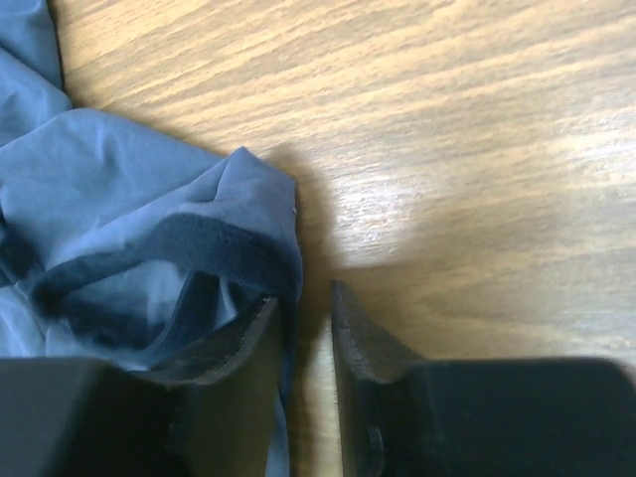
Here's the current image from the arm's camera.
How much farther than the surface at (x=211, y=376) is the surface at (x=210, y=103) from the camera?

about 96 mm

Given the surface at (x=423, y=353) and the surface at (x=616, y=50), return the one farther from the camera.

the surface at (x=423, y=353)

which one is more distant the surface at (x=378, y=246) or the surface at (x=551, y=25)

the surface at (x=378, y=246)

how far away is the surface at (x=228, y=172) from the camera in this shot

about 144 mm

Tell me how far it is between the surface at (x=551, y=25) and the surface at (x=211, y=376).

about 126 mm

Roughly how far is the surface at (x=423, y=353) from the surface at (x=228, y=172) in the actual scene?

about 96 mm

Estimate the true distance between the surface at (x=210, y=103) and the surface at (x=378, y=246).

about 90 mm

